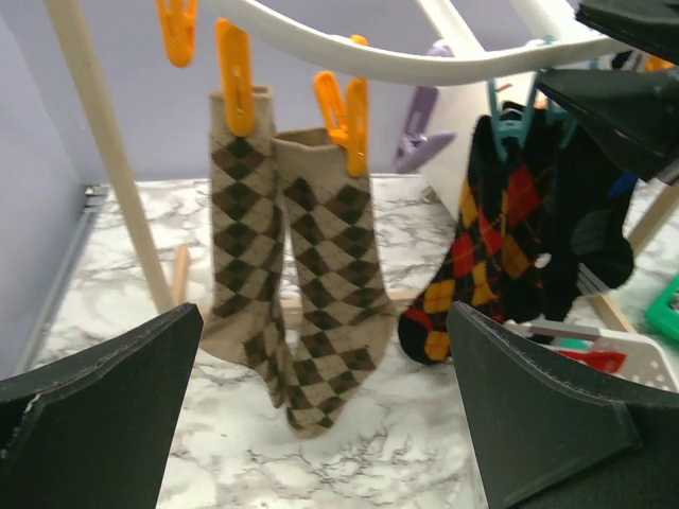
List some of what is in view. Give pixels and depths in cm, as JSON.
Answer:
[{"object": "dark argyle sock", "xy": [477, 265], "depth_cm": 34.7}, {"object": "teal clip", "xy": [509, 122], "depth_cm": 27.9}]

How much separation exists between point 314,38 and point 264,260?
0.16 metres

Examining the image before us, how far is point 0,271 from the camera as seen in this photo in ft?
1.62

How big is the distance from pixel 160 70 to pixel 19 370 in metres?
0.45

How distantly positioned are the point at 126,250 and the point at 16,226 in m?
0.13

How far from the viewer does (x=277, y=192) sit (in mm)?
280

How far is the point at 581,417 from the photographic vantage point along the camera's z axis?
0.07 m

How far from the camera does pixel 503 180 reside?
0.979ft

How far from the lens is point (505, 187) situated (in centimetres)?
30.1

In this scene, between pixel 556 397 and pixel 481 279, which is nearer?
pixel 556 397

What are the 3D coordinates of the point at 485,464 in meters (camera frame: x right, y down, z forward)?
(0.039, 0.056, 0.112)

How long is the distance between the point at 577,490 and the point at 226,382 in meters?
0.46

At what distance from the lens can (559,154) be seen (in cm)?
30.1

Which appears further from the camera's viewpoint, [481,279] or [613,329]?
[613,329]

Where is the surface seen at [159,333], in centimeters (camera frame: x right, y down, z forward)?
(-5.1, 2.0, 11.5)

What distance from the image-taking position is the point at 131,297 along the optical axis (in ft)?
1.82

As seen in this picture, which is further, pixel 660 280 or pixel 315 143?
pixel 660 280

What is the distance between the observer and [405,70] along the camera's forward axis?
0.20 m
